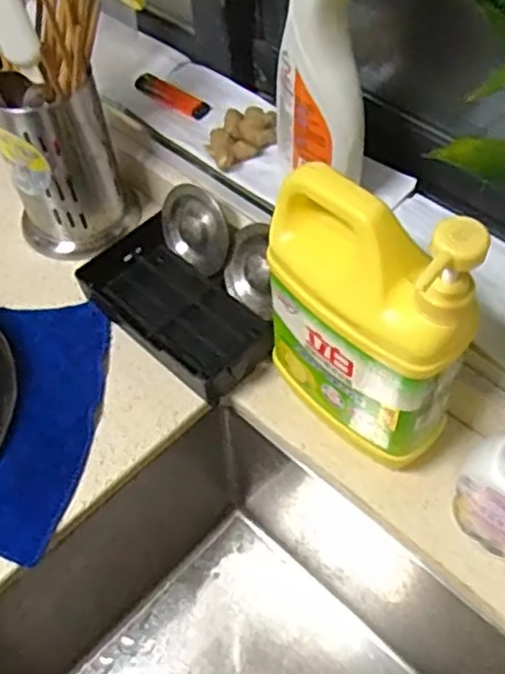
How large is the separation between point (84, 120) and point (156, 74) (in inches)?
5.70

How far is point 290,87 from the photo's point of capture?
57.2 centimetres

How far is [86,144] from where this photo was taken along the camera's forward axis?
25.60 inches

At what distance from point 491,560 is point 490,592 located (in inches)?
0.91

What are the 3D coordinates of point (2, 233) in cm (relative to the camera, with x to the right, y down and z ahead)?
(-26.1, -10.8, 74.6)

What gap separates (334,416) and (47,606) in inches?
11.54

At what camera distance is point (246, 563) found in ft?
2.42

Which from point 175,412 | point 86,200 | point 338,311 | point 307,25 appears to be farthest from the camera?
point 86,200

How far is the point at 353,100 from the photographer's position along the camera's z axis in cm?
54.3

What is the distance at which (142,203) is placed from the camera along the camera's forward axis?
75.6 centimetres

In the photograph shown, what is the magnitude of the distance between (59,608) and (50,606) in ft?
0.06

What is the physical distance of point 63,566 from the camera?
58.3 cm

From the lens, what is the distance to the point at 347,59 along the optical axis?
52.4 centimetres

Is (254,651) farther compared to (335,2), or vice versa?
(254,651)

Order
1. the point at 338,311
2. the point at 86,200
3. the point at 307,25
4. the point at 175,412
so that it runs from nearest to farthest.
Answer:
the point at 338,311
the point at 307,25
the point at 175,412
the point at 86,200

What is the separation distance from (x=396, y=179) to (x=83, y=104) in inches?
11.11

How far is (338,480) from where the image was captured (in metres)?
0.57

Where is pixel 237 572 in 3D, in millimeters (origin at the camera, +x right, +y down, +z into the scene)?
(-16, 246, 734)

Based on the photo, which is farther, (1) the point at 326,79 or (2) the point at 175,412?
(2) the point at 175,412

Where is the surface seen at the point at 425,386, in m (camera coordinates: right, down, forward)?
(0.111, 0.032, 0.452)

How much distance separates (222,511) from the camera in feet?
2.49

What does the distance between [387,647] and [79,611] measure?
0.30 metres
